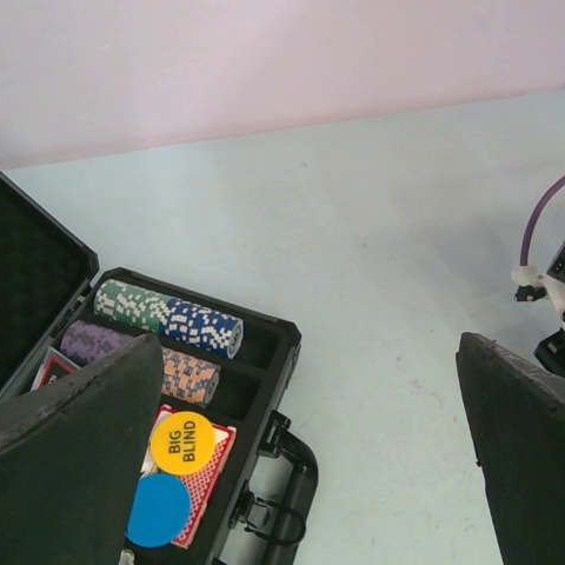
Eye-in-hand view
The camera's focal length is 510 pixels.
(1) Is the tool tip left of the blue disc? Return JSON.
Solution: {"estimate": false}
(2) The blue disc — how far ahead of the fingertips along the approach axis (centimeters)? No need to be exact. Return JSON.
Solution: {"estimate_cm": 3}
